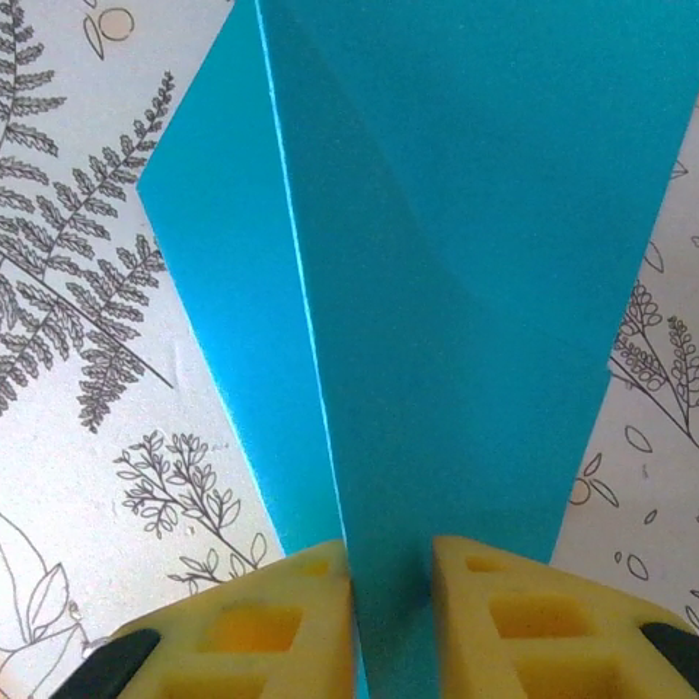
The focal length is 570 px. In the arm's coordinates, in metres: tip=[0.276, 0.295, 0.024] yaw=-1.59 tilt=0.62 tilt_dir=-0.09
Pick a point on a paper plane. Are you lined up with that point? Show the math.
Paper plane: pixel (488, 219)
Spot straight below the gripper: (397, 565)
Gap right in the image ~ 0.018 m
Gap up in the image ~ 0.061 m
Image right, in the arm's axes = (cos(yaw), sin(yaw)) = (cos(-1.59), sin(-1.59)) = (-0.019, -1.000)
Image up, in the arm's axes = (-sin(yaw), cos(yaw)) = (1.000, -0.019)
Move = gap right * image right + gap up * image up = 0.018 * (-0.019, -1.000) + 0.061 * (1.000, -0.019) = (0.061, -0.019) m
Goal = tip + move = (0.276, 0.295) + (0.061, -0.019) = (0.337, 0.276) m
Length of the move = sqrt(0.061**2 + (-0.019)**2) = 0.064 m
Lined up (within 0.02 m)? 0.064 >= 0.02, so no
